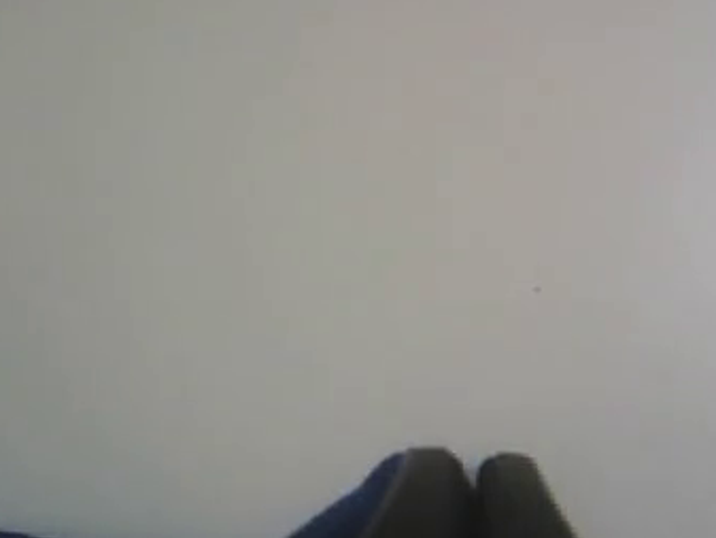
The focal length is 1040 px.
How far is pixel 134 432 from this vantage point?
0.244 meters

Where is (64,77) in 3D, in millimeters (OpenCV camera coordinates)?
(-75, -50, 281)

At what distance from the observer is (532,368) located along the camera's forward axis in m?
0.251

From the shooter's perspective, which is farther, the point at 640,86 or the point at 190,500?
the point at 640,86

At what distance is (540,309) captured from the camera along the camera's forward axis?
25.7cm

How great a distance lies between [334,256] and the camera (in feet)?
0.860

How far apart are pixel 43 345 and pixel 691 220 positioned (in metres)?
0.163

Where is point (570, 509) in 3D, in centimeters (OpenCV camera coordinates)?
(4.9, 5.5, 23.8)

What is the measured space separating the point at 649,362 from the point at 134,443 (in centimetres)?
12.2

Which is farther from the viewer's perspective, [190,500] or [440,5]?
[440,5]

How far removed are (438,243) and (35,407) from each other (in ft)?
0.332

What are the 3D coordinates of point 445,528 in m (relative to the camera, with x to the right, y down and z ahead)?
(0.008, 0.024, 0.096)

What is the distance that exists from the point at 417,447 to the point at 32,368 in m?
0.089

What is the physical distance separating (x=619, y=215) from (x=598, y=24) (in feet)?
0.199

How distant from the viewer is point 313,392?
0.813 feet

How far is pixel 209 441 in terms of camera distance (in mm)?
243

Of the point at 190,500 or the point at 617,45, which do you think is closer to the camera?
the point at 190,500

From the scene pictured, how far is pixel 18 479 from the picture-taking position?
239mm

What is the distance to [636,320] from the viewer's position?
0.841 feet

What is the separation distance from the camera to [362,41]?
288mm

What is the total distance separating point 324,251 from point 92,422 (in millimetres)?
66
